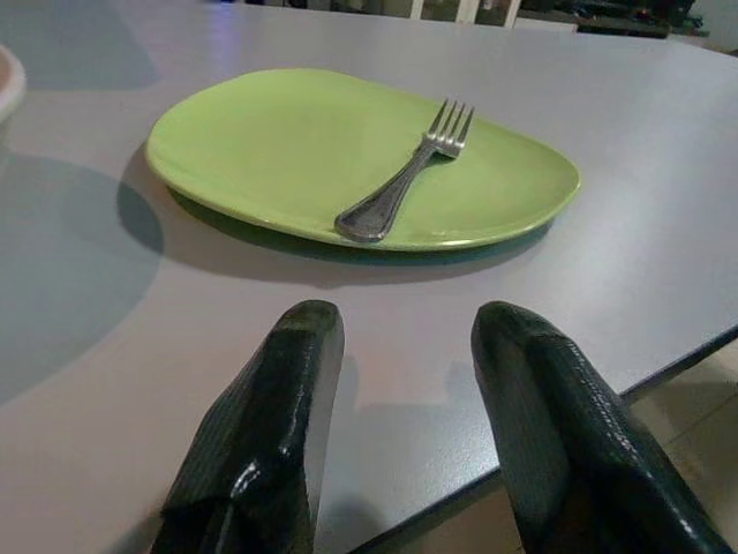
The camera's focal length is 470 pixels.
Of the two, the point at column 513, row 453 and the point at column 415, row 301, which one is farther back? Tell me briefly. Probably the point at column 415, row 301.
what is distance of the point at column 294, row 362 to the camera
Report lengths in centimetres. Tell me briefly. About 7.3 cm.
Does the camera see the point at column 510, row 336 at a greater distance than the point at column 40, row 439? no
The point at column 44, row 163 is how far from the camera, in centimetres? Tell me briefly. The camera is 20.2 cm from the point at column 44, row 163.
Q: distance between the point at column 294, row 362 and the point at column 415, row 301, in centimetres? Tell me briefly. About 10.2 cm, straight-line.
For this image, determine the depth of the point at column 151, row 346. Report lengths in centimetres. Tell me briefly. The point at column 151, row 346 sits about 13.5 cm away.
Length of the straight line joining the point at column 513, row 453 and the point at column 40, row 439, in centimetres? Tell me briefly. Straight line: 10.5 cm.
